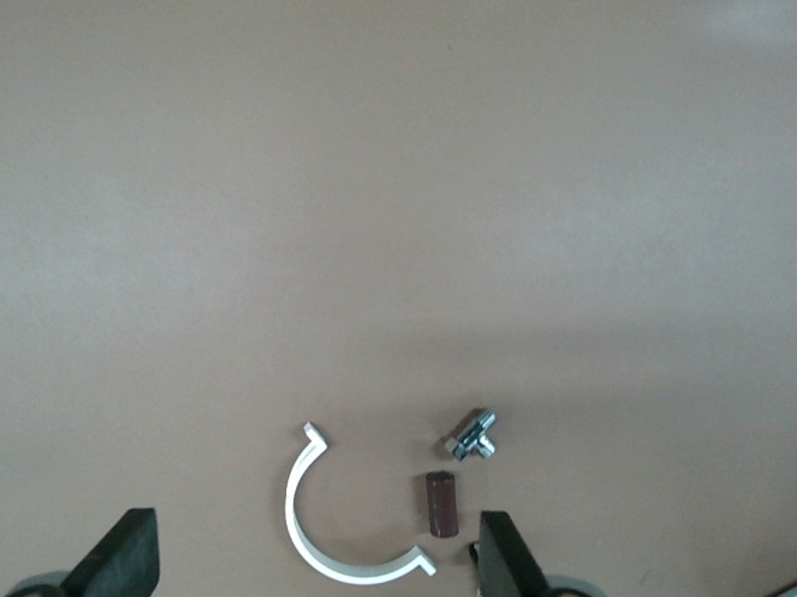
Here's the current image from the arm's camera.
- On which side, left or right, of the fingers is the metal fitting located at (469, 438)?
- My answer: right.
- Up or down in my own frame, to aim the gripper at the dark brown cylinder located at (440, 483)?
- Move the gripper down.
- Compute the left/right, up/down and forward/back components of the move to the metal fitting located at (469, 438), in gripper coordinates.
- You'd move 12.7 cm right, 7.6 cm down and 38.3 cm forward.
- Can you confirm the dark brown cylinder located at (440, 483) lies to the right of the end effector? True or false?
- True
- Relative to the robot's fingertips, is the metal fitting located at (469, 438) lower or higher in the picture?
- The metal fitting located at (469, 438) is higher in the picture.
